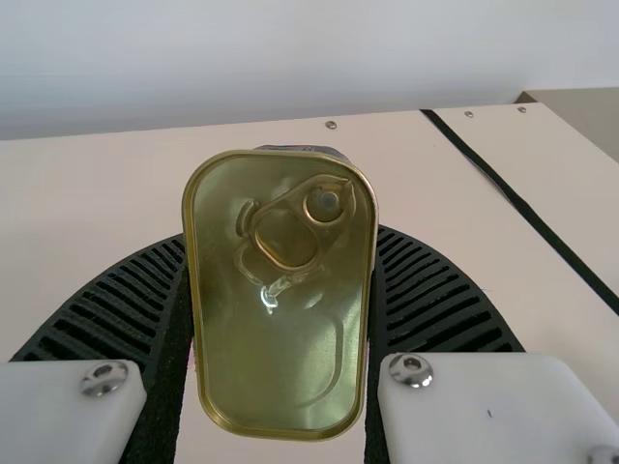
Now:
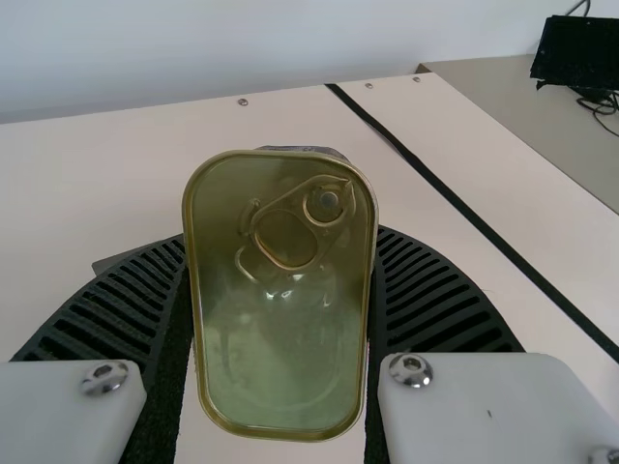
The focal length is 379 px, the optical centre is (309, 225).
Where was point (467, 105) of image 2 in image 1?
[582, 143]
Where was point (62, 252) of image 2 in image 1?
hidden
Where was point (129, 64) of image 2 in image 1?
[215, 76]
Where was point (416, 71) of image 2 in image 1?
[518, 99]
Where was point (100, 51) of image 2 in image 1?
[188, 62]
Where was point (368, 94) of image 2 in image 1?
[466, 122]
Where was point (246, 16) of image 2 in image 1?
[344, 31]
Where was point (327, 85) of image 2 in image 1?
[422, 111]
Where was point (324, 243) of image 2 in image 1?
moved
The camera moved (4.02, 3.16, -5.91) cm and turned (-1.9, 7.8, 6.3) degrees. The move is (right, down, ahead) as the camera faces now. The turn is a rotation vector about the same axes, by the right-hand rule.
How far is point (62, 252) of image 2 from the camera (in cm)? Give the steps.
In image 1: hidden, so can't triangulate
Depth: about 31.5 cm
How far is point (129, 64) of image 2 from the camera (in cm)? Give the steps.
In image 1: (215, 76)
Lens distortion: small
Corrected for the turn = (215, 76) rotated by (1.9, -7.8, -6.3) degrees = (138, 69)
Shift in x = 138 - 129 = 9 px, too small to triangulate
Depth: about 46.4 cm
